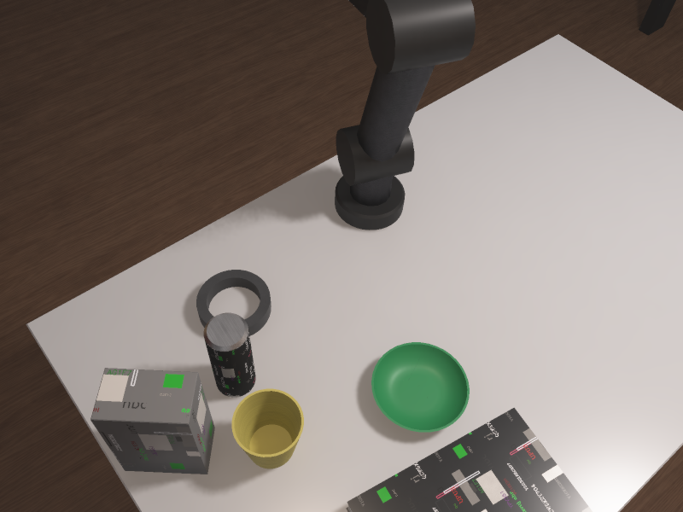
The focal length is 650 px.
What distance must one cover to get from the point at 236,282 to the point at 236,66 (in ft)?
6.243

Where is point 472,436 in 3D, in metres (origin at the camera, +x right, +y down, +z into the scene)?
(0.164, 0.226, 0.819)

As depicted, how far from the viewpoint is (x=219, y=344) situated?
0.764 metres

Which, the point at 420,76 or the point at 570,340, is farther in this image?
the point at 570,340

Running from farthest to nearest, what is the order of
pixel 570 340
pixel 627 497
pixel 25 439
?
1. pixel 25 439
2. pixel 570 340
3. pixel 627 497

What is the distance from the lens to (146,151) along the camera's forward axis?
235.1 cm

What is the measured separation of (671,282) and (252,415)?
0.669m

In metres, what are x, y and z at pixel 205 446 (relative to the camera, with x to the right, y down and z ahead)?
(-0.163, 0.228, 0.780)

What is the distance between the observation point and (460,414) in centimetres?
83.8

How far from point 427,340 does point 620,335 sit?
0.282m

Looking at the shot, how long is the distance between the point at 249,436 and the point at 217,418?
0.054 meters

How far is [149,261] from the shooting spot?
0.996 metres

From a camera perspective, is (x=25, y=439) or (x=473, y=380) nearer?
(x=473, y=380)

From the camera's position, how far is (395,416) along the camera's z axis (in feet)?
2.774

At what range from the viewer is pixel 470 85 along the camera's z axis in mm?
1278

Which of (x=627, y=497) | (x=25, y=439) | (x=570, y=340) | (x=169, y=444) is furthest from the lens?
(x=25, y=439)

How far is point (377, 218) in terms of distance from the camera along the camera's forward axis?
1023 millimetres

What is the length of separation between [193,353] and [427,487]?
0.361 meters

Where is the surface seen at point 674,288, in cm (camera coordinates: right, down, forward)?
(51.1, 5.0, 100.1)

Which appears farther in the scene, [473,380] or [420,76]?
[473,380]

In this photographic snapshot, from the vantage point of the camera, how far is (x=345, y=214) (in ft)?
3.408

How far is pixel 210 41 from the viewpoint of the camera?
108.52 inches

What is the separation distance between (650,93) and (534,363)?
0.685 metres
